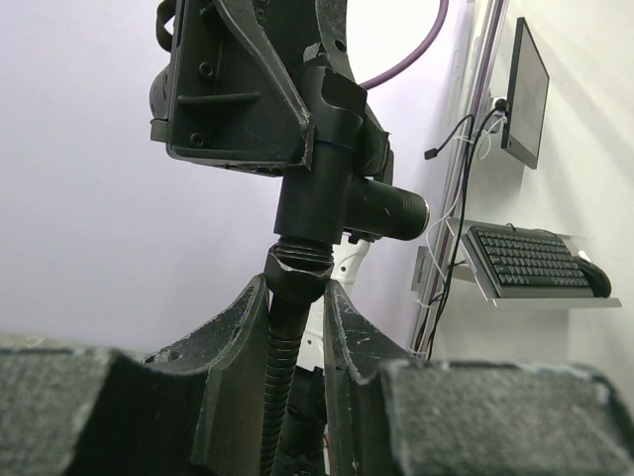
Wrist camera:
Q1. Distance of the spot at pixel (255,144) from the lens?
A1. 14.0 cm

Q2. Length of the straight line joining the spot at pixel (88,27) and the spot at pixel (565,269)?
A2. 107.2 cm

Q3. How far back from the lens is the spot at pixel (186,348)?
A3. 7.7 cm

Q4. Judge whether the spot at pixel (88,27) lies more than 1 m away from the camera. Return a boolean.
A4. False

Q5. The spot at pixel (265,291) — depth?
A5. 13.1 cm

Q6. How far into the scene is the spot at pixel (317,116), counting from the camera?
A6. 12.5 cm

